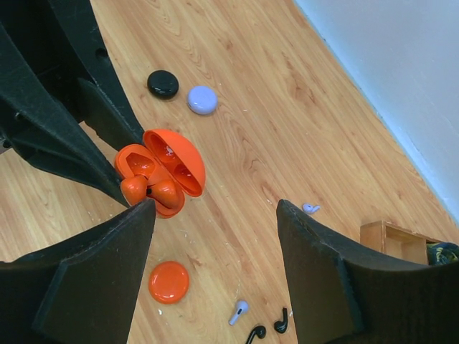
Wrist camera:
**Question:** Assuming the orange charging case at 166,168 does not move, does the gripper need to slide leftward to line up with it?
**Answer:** Yes

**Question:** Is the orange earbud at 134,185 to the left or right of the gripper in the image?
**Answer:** left

